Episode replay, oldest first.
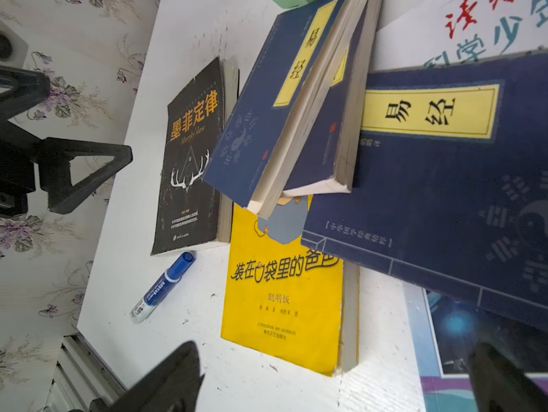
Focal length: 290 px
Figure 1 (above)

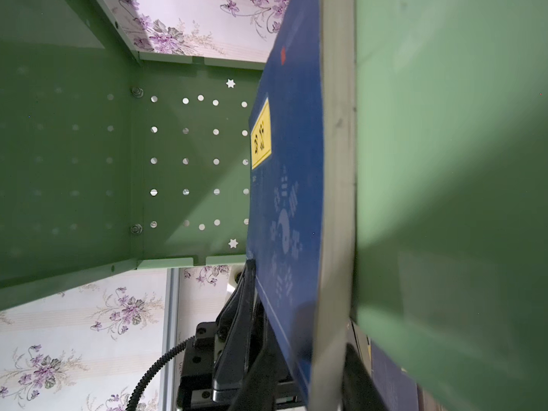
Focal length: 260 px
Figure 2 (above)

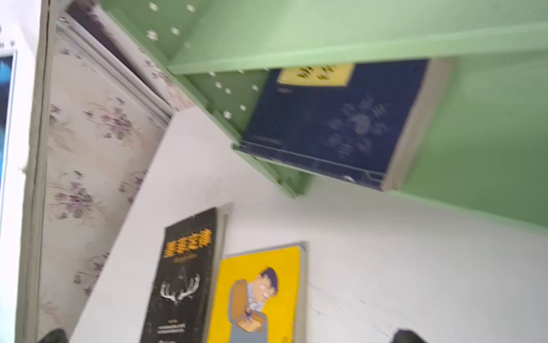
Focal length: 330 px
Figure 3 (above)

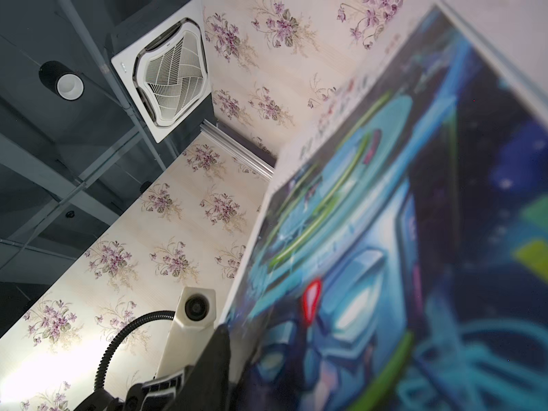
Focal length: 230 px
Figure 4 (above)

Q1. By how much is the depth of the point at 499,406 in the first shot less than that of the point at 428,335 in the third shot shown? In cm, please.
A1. 26.9 cm

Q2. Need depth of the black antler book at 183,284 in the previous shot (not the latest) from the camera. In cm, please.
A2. 52.9 cm

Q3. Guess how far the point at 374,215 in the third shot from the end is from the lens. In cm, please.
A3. 6.9 cm

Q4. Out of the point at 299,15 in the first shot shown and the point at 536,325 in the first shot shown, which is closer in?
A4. the point at 536,325 in the first shot shown

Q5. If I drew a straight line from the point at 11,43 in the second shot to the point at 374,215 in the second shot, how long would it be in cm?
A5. 21.1 cm

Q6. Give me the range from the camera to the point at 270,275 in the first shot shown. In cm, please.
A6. 25.3 cm

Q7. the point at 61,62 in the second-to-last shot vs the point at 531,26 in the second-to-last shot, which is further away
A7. the point at 61,62 in the second-to-last shot

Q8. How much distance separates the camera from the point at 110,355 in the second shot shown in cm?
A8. 71.7 cm

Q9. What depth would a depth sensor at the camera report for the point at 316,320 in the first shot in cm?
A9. 20.6 cm

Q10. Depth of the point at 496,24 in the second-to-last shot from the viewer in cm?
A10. 12.5 cm

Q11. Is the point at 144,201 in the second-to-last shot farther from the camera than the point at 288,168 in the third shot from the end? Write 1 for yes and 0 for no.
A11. 1

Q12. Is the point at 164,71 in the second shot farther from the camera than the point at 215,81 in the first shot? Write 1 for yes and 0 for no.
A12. 0

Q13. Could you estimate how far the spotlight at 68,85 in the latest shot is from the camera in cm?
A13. 134.5 cm

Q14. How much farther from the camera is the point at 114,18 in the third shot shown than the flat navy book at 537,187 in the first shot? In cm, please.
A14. 15.0 cm

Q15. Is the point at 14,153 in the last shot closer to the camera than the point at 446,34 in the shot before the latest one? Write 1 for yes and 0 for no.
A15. 0

